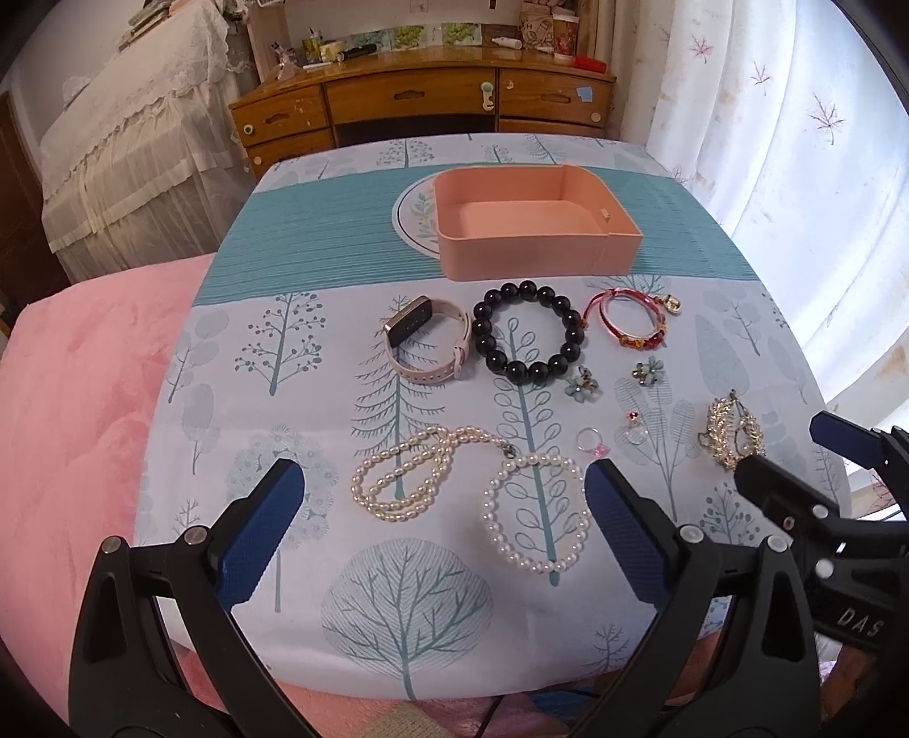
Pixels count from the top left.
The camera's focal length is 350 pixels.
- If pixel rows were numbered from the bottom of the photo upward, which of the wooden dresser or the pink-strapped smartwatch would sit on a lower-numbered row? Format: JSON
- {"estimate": "the pink-strapped smartwatch"}
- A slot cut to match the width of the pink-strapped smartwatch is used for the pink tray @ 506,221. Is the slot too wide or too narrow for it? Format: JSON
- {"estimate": "too narrow"}
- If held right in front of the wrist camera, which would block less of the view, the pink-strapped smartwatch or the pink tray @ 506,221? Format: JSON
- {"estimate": "the pink-strapped smartwatch"}
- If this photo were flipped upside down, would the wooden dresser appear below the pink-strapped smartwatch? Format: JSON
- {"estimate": "yes"}
